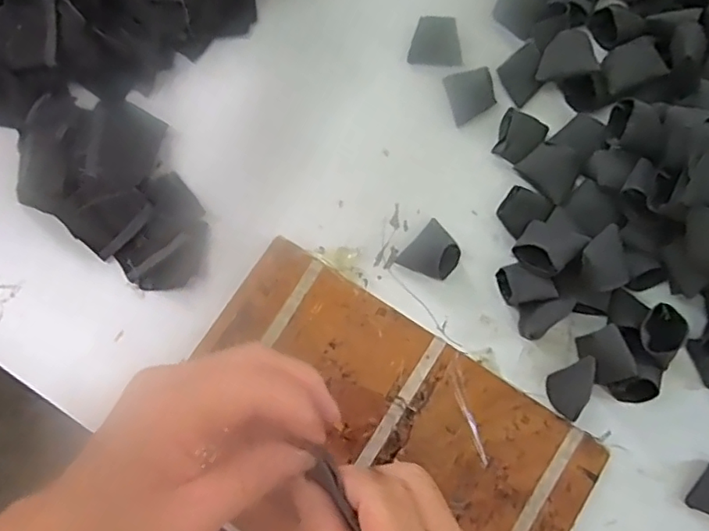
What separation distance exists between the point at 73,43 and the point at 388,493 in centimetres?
39.8

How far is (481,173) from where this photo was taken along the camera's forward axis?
1.493 ft

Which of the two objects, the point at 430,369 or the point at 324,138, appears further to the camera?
the point at 324,138

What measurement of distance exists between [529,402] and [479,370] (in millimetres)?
40

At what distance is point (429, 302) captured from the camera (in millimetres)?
426

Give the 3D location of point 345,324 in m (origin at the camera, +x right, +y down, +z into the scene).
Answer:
(-0.006, 0.042, 0.407)

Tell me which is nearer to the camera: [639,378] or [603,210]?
[639,378]

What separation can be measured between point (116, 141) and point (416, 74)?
0.783ft

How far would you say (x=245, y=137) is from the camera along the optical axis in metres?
0.455

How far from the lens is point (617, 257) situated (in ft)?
1.321

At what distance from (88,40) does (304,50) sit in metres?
0.164

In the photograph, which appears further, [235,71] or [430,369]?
[235,71]

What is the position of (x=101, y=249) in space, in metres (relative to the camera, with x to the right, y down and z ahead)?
(-0.183, -0.011, 0.414)

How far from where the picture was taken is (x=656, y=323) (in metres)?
0.389

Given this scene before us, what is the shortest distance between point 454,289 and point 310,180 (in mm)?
137

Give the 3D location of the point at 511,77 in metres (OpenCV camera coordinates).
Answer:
(0.124, -0.149, 0.467)

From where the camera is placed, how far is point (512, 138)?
44.4cm

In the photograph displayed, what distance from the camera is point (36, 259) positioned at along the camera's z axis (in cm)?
42.2

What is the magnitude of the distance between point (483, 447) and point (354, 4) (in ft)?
1.202

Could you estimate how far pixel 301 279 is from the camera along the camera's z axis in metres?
0.413

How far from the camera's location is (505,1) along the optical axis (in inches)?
19.22
